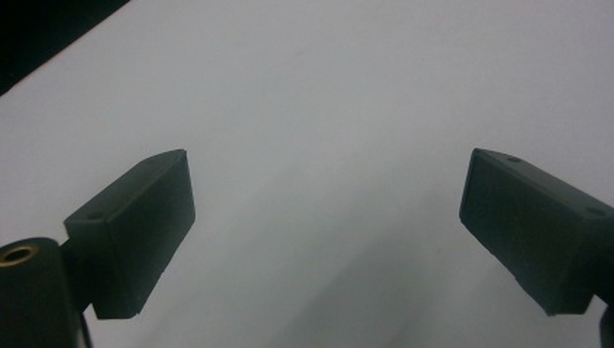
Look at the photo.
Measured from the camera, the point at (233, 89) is twenty-two centimetres away.
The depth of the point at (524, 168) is eight centimetres.
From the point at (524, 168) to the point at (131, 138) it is twenty-three centimetres.
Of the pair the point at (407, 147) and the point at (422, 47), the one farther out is the point at (422, 47).
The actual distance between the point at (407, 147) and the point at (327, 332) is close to nine centimetres.
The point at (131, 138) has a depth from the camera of twenty-two centimetres.
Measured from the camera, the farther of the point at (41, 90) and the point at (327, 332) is the point at (41, 90).
